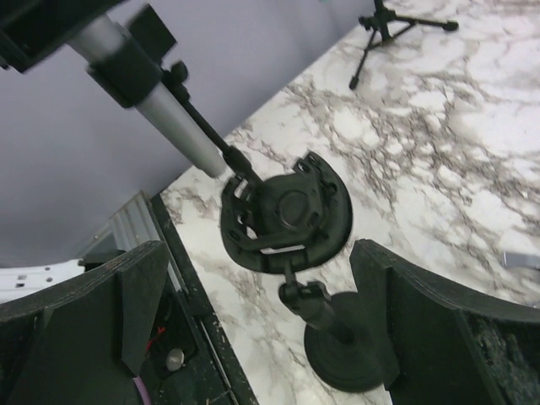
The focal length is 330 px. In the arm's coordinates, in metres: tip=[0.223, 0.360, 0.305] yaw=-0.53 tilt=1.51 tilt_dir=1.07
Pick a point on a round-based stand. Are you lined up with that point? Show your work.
Round-based stand: pixel (348, 367)
Spot straight below the gripper: (376, 361)
Error right in the picture ≈ -0.028 m
Error up in the picture ≈ -0.005 m
Picture right, in the arm's axes = (cos(yaw), sin(yaw)) = (cos(-0.53), sin(-0.53)) = (0.863, -0.506)
Picture up, in the arm's axes = (-sin(yaw), cos(yaw)) = (0.506, 0.863)
Move = error right × picture right + error up × picture up = -0.028 × (0.863, -0.506) + (-0.005) × (0.506, 0.863) = (-0.027, 0.010) m
Target = tip + move = (0.223, 0.360) + (-0.027, 0.010) = (0.196, 0.370) m
Distance to move = √((-0.027)² + 0.010²) = 0.029 m
Lined up (within 0.02 m)? 0.029 ≥ 0.02, so no
